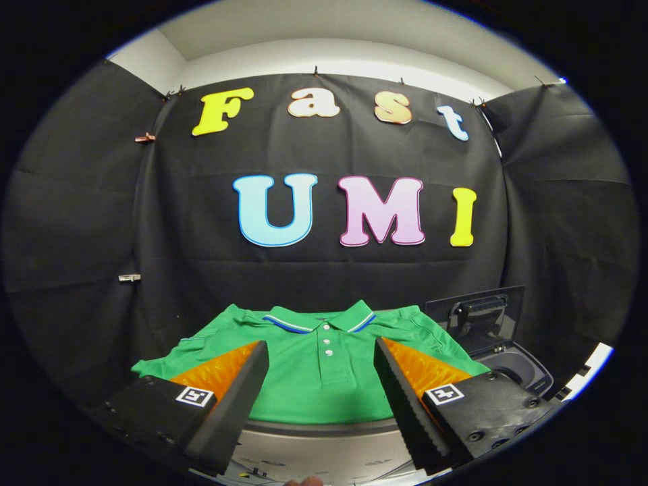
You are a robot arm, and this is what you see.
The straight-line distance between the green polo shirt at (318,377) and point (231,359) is 128 mm.
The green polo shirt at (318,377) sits 192 mm from the camera.
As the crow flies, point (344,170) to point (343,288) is 526 mm.
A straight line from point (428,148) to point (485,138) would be 499 mm long.
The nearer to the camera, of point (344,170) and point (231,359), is point (231,359).
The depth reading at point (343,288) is 829 mm.
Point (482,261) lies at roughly 874 mm from the camera.
